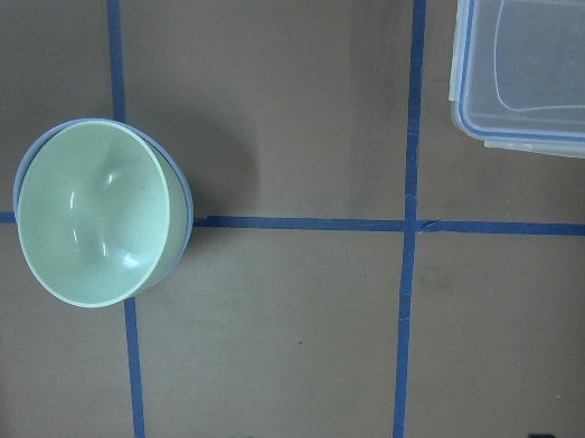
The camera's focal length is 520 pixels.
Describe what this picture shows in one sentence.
A pale green bowl resting in a bluish one sits on the left of a grey-brown surface marked with blue tape lines, with part of a clear plastic container at the top right.
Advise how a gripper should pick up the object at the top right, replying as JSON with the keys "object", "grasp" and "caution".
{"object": "clear plastic container", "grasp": "move the camera to see all of it, then grip it gently by its sides", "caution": "avoid squeezing hard or pulling on the edge flaps"}
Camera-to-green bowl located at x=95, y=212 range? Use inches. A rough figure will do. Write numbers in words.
Seventeen inches
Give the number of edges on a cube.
12 edges
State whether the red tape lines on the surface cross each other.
They cross, but they're blue, not red.
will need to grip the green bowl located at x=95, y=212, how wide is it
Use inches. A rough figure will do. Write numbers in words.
Five inches
